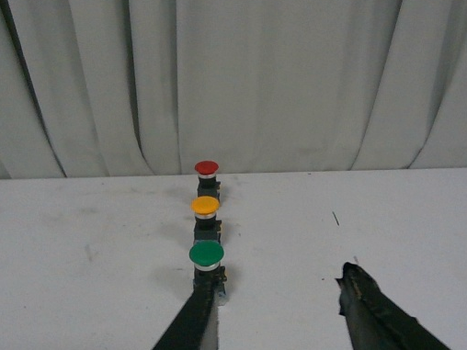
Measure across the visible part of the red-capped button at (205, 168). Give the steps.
True span ≈ 3.7 cm
Edges: (195, 168), (218, 168)
Apparent span = 218 − 195 = 23 px
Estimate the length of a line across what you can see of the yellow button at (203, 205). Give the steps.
True span ≈ 3.7 cm
Edges: (191, 205), (219, 205)
Apparent span = 219 − 191 = 28 px
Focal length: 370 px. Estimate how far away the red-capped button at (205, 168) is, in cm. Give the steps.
Depth = focal length × true span ÷ apparent span = 370 × 3.7 ÷ 23 = 59.5 cm
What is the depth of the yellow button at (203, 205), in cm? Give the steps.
Depth = focal length × true span ÷ apparent span = 370 × 3.7 ÷ 28 = 48.9 cm
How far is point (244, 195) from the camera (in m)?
0.656
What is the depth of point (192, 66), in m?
0.584
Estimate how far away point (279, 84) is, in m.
0.609
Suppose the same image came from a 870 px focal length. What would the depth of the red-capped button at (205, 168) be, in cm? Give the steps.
Depth = focal length × true span ÷ apparent span = 870 × 3.7 ÷ 23 = 140.0 cm
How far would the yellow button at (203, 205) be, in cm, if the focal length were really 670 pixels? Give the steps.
Depth = focal length × true span ÷ apparent span = 670 × 3.7 ÷ 28 = 88.5 cm
